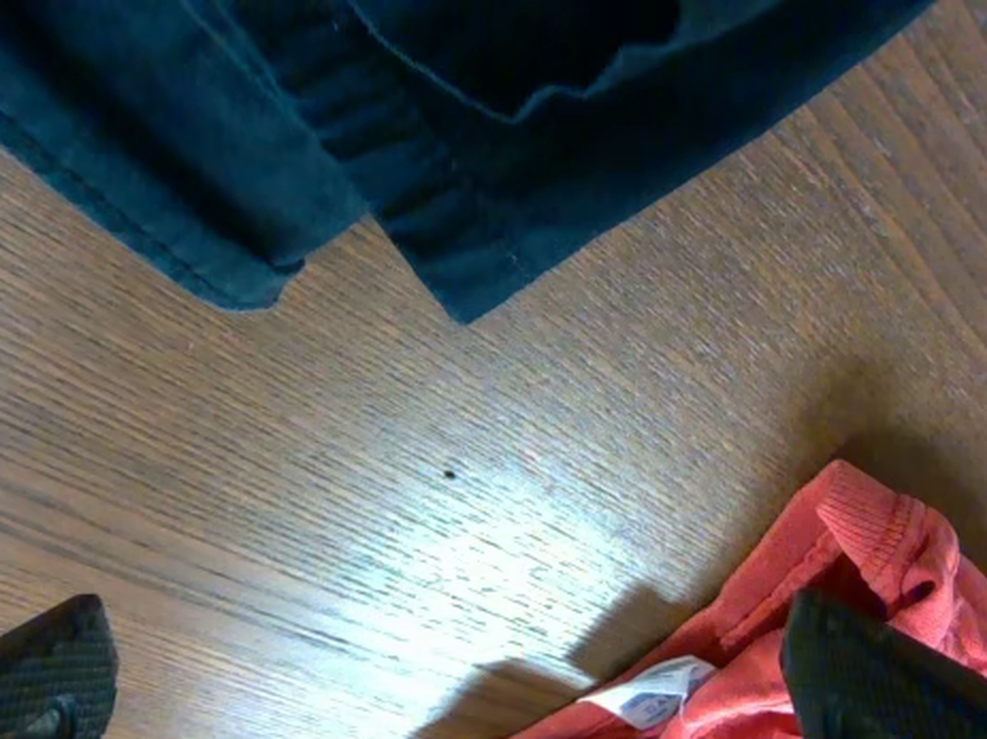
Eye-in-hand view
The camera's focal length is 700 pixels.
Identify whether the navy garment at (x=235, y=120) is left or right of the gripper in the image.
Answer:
Left.
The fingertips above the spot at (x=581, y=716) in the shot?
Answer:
Yes.
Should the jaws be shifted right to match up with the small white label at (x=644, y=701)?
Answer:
Yes.
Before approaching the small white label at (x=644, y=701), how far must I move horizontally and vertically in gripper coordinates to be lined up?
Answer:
5.7 cm to the right; 10.2 cm down.
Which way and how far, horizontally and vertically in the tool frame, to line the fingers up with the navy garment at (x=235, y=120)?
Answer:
2.7 cm to the left; 6.4 cm up.
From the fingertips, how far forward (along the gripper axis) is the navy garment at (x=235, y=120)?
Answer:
Roughly 2.5 cm.
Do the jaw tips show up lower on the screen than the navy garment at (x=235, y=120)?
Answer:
Yes.
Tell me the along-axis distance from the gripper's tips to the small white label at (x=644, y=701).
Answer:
Roughly 7.1 cm.
